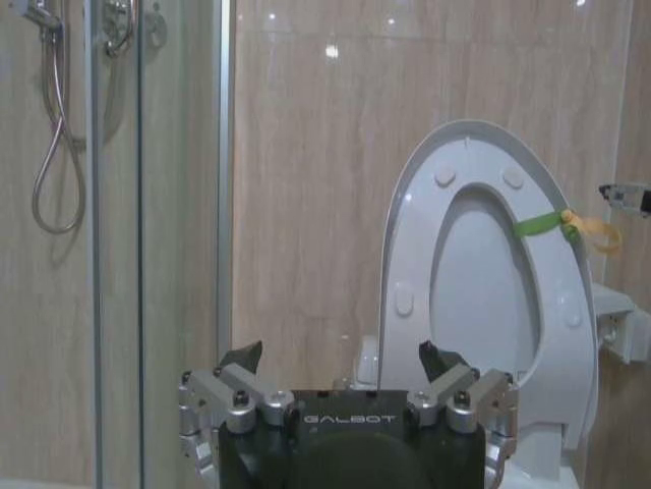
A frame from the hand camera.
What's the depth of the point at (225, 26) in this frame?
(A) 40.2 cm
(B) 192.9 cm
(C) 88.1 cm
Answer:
(C) 88.1 cm
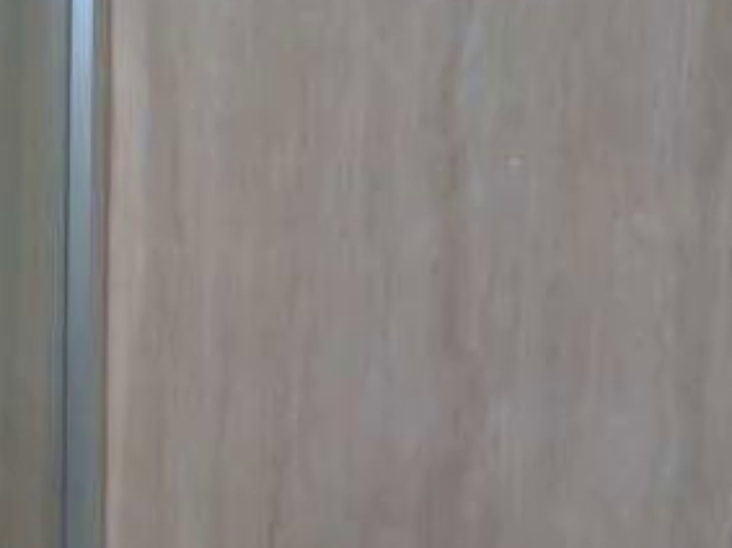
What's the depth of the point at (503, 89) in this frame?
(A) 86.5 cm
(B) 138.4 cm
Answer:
(A) 86.5 cm
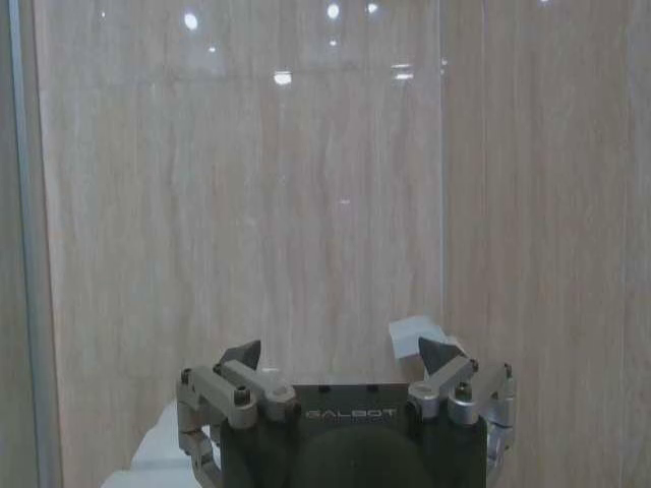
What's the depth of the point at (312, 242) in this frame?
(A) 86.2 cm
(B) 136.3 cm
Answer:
(A) 86.2 cm
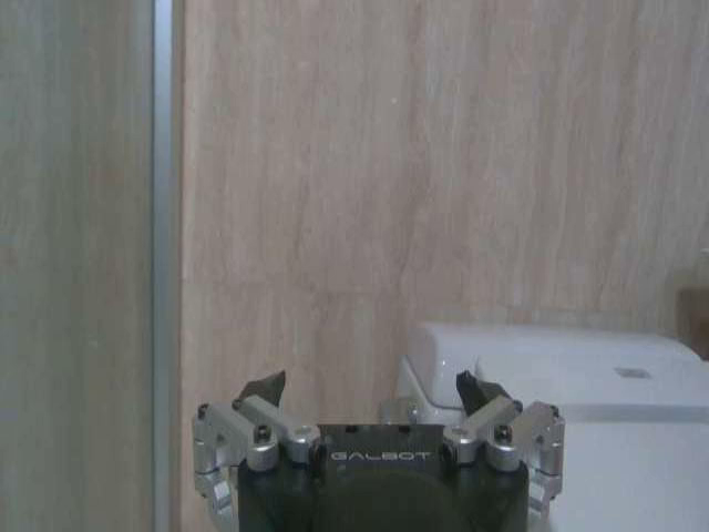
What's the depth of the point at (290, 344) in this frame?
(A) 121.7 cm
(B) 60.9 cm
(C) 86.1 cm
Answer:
(B) 60.9 cm
